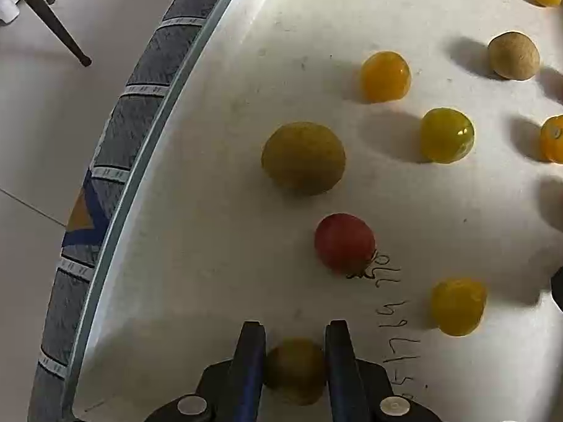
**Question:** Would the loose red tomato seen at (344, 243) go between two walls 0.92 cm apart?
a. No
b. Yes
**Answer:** a

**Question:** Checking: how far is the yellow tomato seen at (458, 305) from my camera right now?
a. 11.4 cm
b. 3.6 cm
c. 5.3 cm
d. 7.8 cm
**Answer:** a

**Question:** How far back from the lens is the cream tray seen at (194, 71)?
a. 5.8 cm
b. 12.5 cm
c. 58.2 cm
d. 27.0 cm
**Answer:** b

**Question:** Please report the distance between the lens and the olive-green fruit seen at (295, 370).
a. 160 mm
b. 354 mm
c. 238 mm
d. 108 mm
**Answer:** d

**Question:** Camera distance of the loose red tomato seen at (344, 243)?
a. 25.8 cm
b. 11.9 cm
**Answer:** b

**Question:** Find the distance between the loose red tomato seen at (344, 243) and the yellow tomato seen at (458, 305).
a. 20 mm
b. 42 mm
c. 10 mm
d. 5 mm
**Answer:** b

